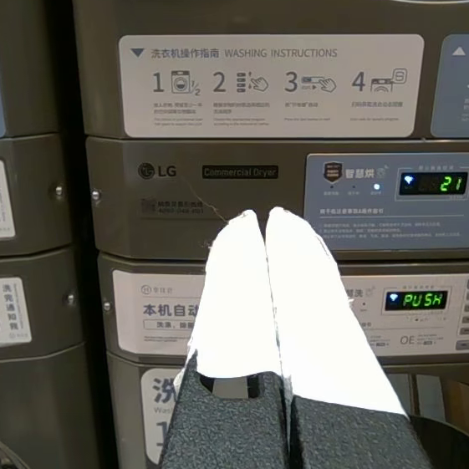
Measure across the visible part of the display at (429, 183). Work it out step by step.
True size: about 7.0 cm
Edges: (399, 184), (467, 182)
Size in the image = sqrt((467 - 399)^2 + (184 - 182)^2) = 68 px
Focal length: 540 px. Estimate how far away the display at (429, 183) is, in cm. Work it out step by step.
Depth = focal length * true size / size in the image = 540 * 7.0 / 68 = 55.6 cm
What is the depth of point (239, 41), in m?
0.492
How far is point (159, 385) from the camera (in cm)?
64.3
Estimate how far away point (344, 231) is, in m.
0.560
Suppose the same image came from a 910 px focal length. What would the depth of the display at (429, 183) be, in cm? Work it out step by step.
Depth = focal length * true size / size in the image = 910 * 7.0 / 68 = 93.7 cm
